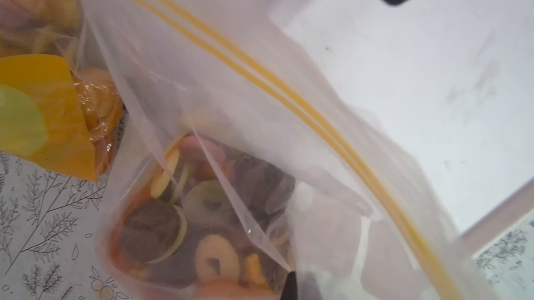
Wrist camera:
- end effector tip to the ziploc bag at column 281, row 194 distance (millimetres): 80
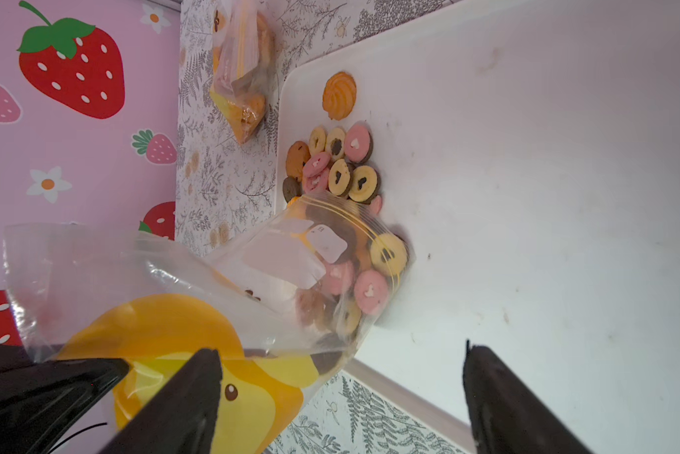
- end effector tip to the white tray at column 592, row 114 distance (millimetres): 178
